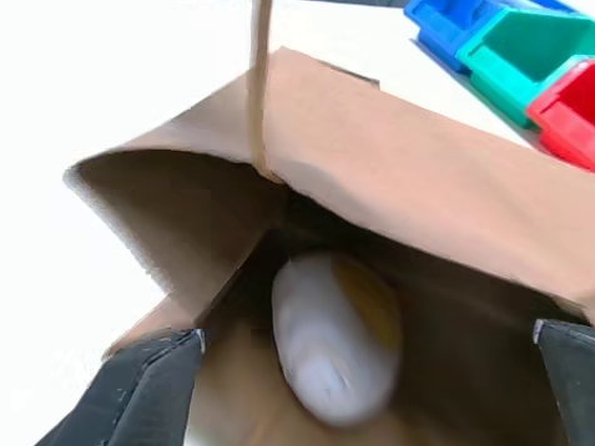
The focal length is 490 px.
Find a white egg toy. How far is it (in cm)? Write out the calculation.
Position in the image: (333, 329)
Edges: (328, 253), (349, 425)
Size in the image = √((349 - 328)² + (425 - 253)²) = 173 px
Physical size ≈ 7.7 cm
Depth = focal length × physical size / size in the image = 490 × 7.7 / 173 = 21.8 cm
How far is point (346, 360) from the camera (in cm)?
19.5
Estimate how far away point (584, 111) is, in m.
0.50
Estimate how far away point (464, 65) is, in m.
0.57
